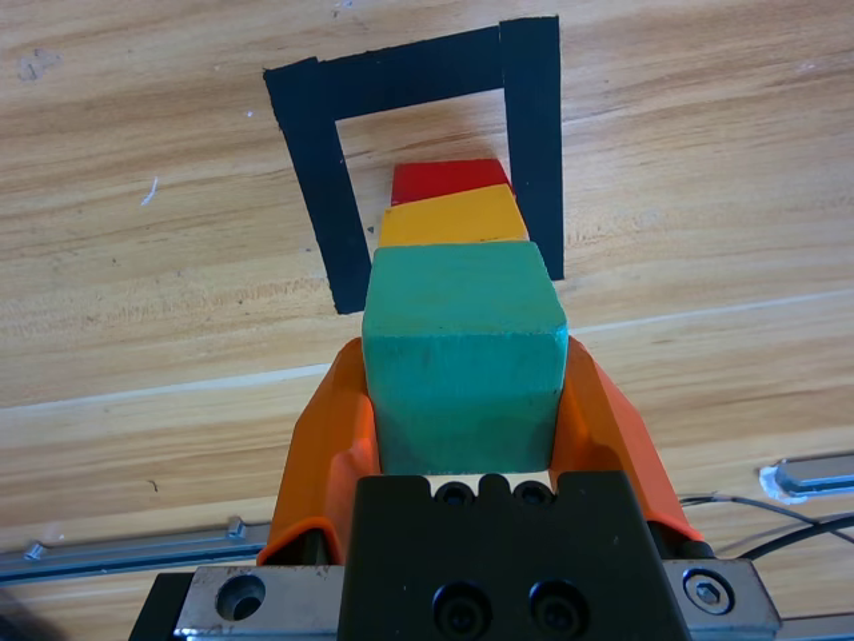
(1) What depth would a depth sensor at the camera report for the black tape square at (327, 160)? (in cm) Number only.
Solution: 20.0
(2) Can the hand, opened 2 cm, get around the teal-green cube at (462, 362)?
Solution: Nope
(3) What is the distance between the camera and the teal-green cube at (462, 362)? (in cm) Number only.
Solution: 10.7
